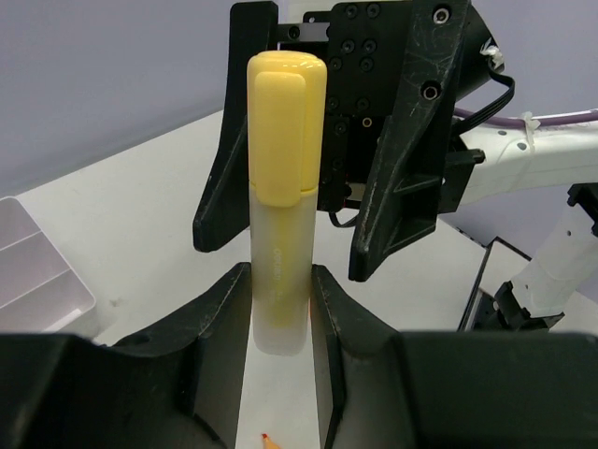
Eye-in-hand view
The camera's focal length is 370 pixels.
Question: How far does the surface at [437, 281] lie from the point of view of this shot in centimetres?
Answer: Roughly 71.6 centimeters

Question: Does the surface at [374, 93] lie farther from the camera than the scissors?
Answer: I can't spot any scissors.

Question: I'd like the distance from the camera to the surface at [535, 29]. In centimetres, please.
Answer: Roughly 61.7 centimeters

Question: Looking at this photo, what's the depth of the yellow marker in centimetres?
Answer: Roughly 10.6 centimeters

